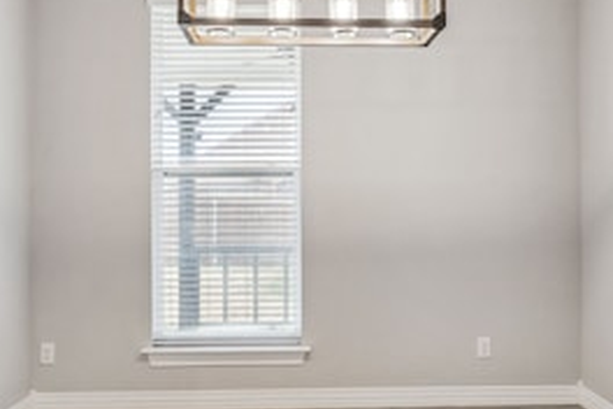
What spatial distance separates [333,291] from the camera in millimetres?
4880

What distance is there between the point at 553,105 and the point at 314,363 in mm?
2143

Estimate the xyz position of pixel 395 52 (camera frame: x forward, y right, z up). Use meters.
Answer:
(4.91, 0.54, 0.92)

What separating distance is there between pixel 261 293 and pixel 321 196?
69 cm

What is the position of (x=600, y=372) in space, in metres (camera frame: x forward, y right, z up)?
(4.60, 1.69, -0.97)

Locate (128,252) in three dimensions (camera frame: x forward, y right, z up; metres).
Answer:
(4.84, -1.06, -0.29)

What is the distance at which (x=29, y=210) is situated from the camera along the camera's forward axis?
189 inches

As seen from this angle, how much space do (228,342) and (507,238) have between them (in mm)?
1806

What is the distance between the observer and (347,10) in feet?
9.61

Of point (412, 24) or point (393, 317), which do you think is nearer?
point (412, 24)

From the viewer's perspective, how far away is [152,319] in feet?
15.9

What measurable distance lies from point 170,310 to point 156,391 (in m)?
0.49

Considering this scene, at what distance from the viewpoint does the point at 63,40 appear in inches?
192

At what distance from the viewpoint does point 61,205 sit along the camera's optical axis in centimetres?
484

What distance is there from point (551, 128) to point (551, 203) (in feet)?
1.49

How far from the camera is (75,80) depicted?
4.86 metres

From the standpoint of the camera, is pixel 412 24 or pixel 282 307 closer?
pixel 412 24

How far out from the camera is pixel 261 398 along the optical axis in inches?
190

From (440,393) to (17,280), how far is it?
2.57 meters

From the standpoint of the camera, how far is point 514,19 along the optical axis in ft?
16.2
